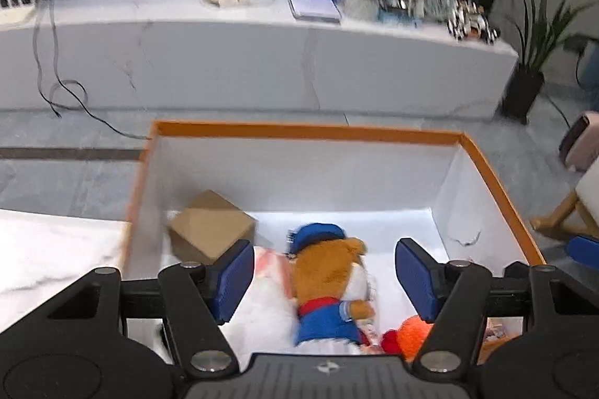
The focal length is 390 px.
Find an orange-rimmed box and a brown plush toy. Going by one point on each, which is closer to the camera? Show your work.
Orange-rimmed box: pixel (388, 185), depth ≈ 39.9 cm
Brown plush toy: pixel (330, 287), depth ≈ 25.7 cm
Comparison: 25.7 < 39.9
Closer: brown plush toy
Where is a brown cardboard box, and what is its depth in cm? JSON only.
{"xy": [211, 223], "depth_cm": 31.9}
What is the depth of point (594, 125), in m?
1.191
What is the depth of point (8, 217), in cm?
31.7
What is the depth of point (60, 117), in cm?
105.2
